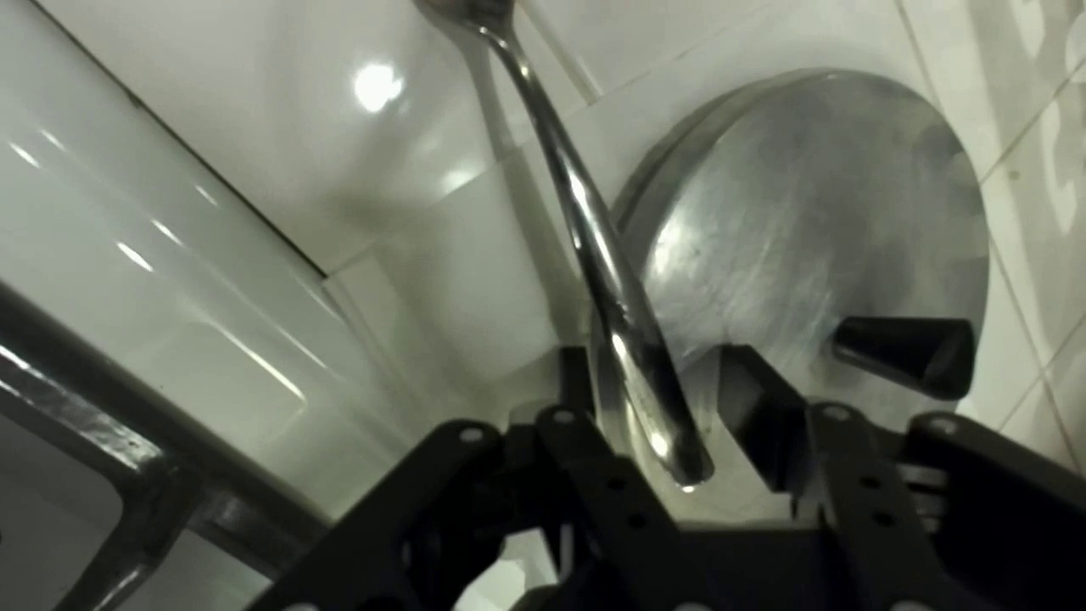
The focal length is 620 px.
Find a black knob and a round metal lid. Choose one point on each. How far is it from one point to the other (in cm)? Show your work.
Black knob: pixel (908, 353), depth ≈ 16.9 cm
Round metal lid: pixel (788, 211), depth ≈ 17.2 cm
Gap across the image ≈ 5.0 cm
Depth gap = 17.2 - 16.9 = 0.3 cm
Total distance = √(gap across the image² + depth gap²) = √(5.0² + 0.3²) = 5.0 cm
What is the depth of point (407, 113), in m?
0.14
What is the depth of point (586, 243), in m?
0.15
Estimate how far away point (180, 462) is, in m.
0.14
